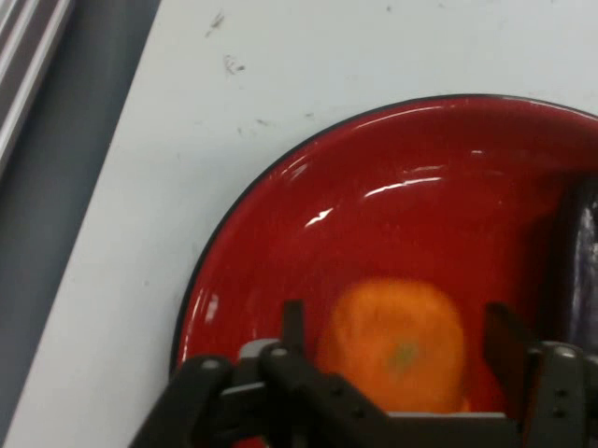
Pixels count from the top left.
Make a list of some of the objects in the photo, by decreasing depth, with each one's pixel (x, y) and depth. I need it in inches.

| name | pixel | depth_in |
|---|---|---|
| red plate | [460, 195] | 10.8 |
| dark purple eggplant | [568, 312] | 8.4 |

